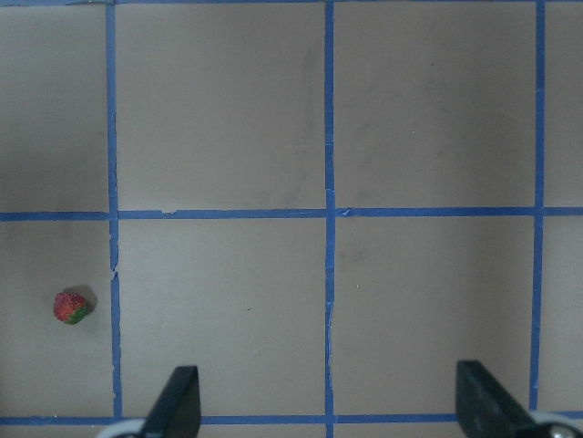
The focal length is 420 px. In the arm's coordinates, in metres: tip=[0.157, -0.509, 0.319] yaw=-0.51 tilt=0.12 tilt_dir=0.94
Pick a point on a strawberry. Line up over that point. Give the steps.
Strawberry: at (69, 309)
Going straight down, the gripper lands at: (303, 276)
Offset right in the image: about -0.249 m
Offset up in the image: about -0.027 m
Image right, in the arm's axes = (cos(yaw), sin(yaw)) = (cos(-0.51), sin(-0.51)) = (0.873, -0.488)
Image up, in the arm's axes = (-sin(yaw), cos(yaw)) = (0.488, 0.873)
Move = offset right * image right + offset up * image up = -0.249 * (0.873, -0.488) + (-0.027) * (0.488, 0.873) = (-0.231, 0.098) m
Target = tip + move = (0.157, -0.509) + (-0.231, 0.098) = (-0.074, -0.411) m
Distance to move = sqrt((-0.231)^2 + 0.098^2) = 0.251 m
Lined up to begin with (within 0.02 m)? 0.251 >= 0.02, so no
